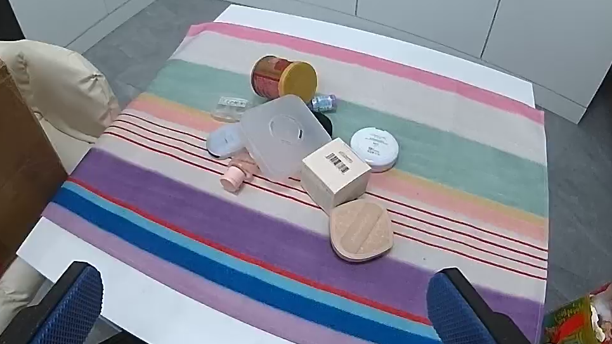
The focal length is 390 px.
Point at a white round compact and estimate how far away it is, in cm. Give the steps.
Position in the image: (376, 144)
Edges: (359, 129), (394, 165)
Size in pixels = sqrt((394 - 359)**2 + (165 - 129)**2) = 50 px
Real size ~ 5.8 cm
Distance = focal length * real size / size in pixels = 390 * 5.8 / 50 = 45.2 cm
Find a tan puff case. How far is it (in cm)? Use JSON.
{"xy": [360, 230], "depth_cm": 36.1}
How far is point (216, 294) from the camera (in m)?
0.345
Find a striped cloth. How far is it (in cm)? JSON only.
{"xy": [197, 226], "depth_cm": 39.3}
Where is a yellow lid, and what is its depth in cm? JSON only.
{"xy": [283, 78], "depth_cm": 43.7}
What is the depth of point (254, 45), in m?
0.588
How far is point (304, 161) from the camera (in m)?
0.385
